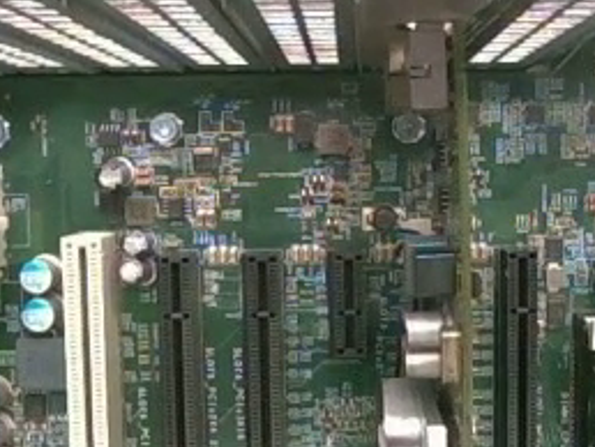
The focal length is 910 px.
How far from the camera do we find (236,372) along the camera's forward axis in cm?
22.5

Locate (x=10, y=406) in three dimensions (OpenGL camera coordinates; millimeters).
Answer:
(-70, -45, -228)

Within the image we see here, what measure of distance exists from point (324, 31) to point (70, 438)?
11.6cm

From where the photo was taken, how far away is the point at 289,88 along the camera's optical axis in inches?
8.70

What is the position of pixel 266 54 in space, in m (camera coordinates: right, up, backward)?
(-0.006, 0.035, -0.189)

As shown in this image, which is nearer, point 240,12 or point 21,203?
point 240,12

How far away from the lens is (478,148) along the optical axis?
0.219 metres

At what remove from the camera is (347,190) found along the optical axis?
222mm

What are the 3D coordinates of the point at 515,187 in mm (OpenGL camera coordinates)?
(53, 9, -219)

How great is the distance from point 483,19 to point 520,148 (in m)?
0.073

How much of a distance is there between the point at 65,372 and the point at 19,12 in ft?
0.358

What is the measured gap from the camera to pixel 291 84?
0.725 ft

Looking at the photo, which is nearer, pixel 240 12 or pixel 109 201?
pixel 240 12

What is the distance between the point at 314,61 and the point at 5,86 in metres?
0.077

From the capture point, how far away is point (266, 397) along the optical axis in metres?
0.225

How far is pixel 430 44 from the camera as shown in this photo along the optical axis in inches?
5.66

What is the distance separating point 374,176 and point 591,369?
0.228 feet

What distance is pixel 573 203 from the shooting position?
218 millimetres

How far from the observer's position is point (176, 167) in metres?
0.224

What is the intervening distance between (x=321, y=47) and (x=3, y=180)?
0.092 metres

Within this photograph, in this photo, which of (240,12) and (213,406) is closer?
(240,12)
